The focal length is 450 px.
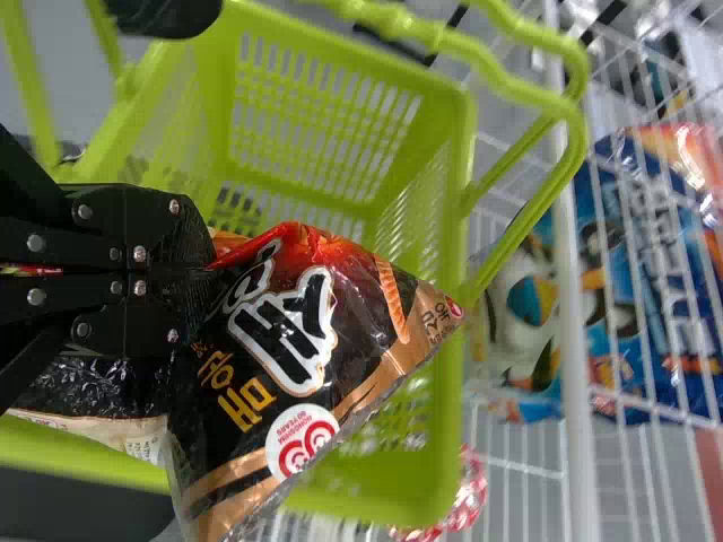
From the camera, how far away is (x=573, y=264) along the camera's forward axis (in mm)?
241

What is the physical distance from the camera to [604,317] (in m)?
0.378

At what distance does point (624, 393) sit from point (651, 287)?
89 millimetres

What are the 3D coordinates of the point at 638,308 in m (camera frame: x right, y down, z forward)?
(0.222, 0.033, 0.361)

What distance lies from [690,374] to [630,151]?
0.659 ft

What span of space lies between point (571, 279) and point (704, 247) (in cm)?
18.8

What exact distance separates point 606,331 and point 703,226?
0.113 m

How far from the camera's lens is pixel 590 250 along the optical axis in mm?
407

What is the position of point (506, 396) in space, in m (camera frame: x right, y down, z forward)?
(0.141, 0.130, 0.446)

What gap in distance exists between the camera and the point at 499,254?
254mm

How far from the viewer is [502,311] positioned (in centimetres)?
45.4

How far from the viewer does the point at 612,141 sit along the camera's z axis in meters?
0.414

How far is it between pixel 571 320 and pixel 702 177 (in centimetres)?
26.7

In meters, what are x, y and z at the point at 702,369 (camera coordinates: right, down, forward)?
(0.246, 0.075, 0.324)

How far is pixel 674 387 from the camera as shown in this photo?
330mm

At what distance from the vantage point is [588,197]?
1.358ft

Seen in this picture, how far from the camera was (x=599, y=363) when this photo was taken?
36.8 centimetres

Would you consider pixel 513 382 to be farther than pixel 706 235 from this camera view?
Yes

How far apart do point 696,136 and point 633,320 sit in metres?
0.194
